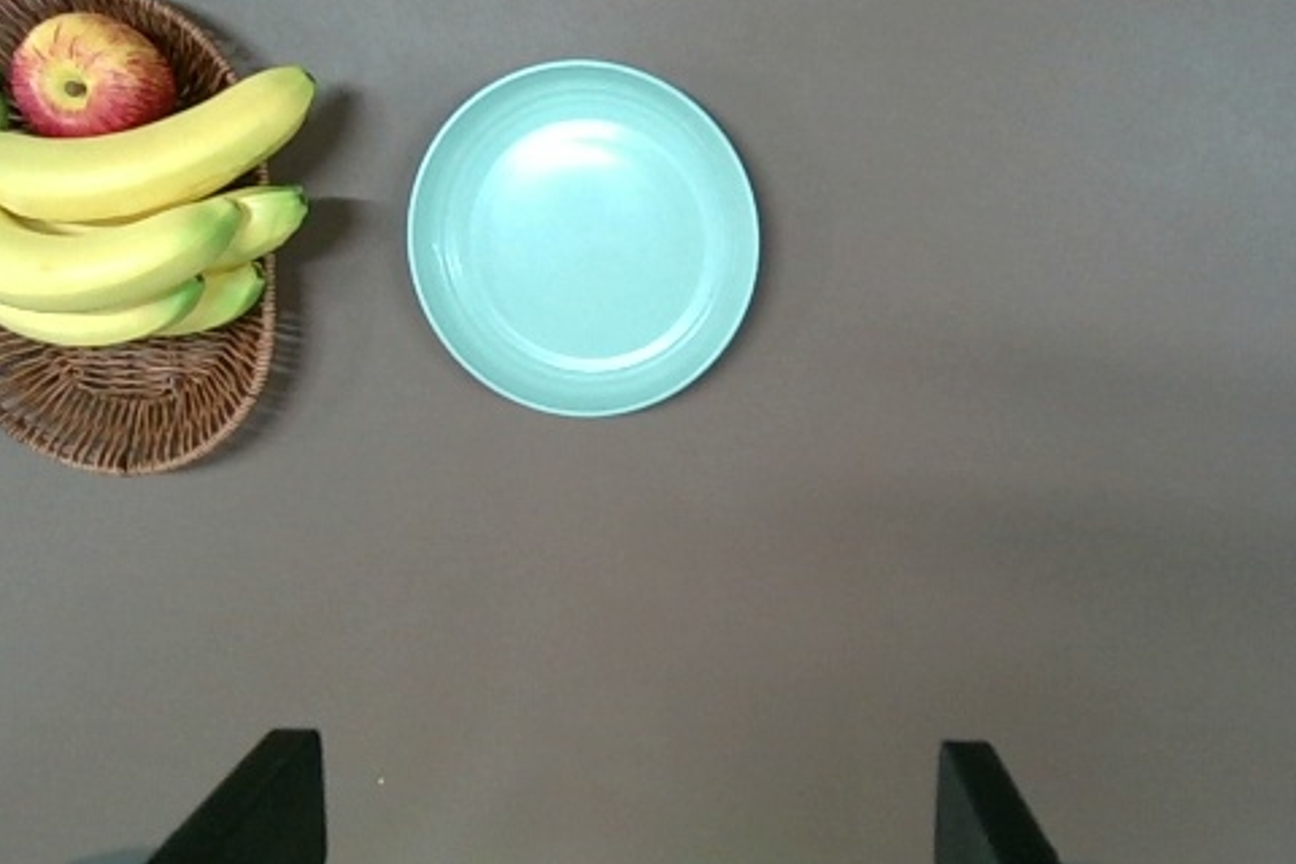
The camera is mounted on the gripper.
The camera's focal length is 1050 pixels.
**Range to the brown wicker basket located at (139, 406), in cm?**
63.6

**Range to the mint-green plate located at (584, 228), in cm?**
60.7

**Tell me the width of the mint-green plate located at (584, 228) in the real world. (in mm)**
197

